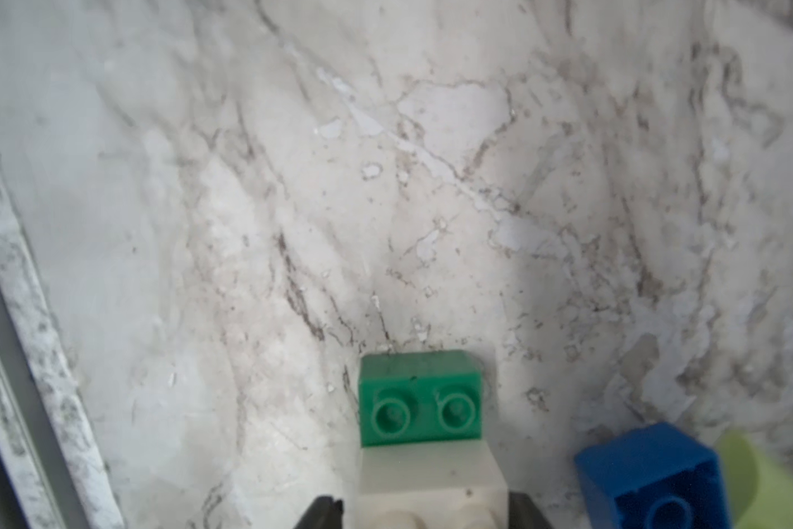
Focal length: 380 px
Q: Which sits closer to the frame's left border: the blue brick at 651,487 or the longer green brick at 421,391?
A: the longer green brick
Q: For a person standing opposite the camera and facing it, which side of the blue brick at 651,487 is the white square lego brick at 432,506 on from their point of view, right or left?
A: right
